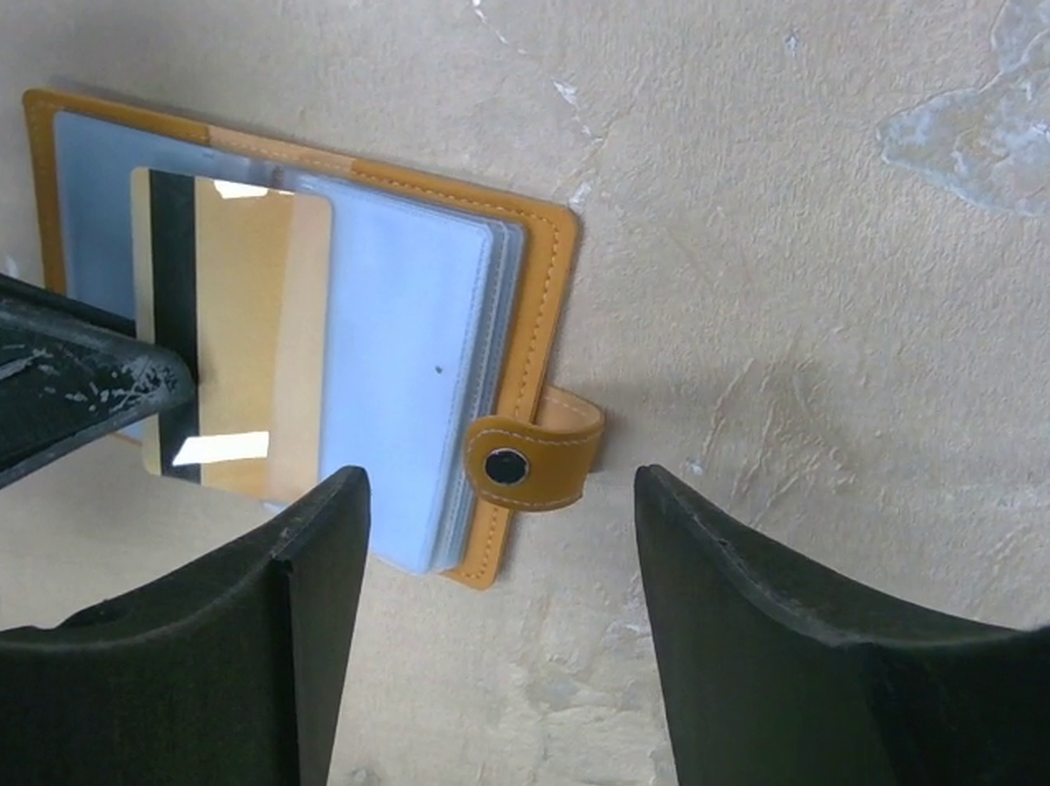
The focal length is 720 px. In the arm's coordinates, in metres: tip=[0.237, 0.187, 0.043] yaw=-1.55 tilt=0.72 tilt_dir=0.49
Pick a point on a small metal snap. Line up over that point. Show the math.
Small metal snap: at (506, 465)
Where the gripper would land: (531, 452)
Gap right in the picture ≈ -0.006 m
Gap up in the picture ≈ -0.005 m
Picture right, in the arm's axes = (cos(yaw), sin(yaw)) = (cos(-1.55), sin(-1.55)) = (0.021, -1.000)
Picture up, in the arm's axes = (-sin(yaw), cos(yaw)) = (1.000, 0.021)
Move = gap right × picture right + gap up × picture up = -0.006 × (0.021, -1.000) + (-0.005) × (1.000, 0.021) = (-0.005, 0.006) m
Goal = tip + move = (0.237, 0.187) + (-0.005, 0.006) = (0.232, 0.193) m
Distance to move = √((-0.005)² + 0.006²) = 0.008 m
Lined up to begin with (within 0.02 m)? 0.008 < 0.02, so yes
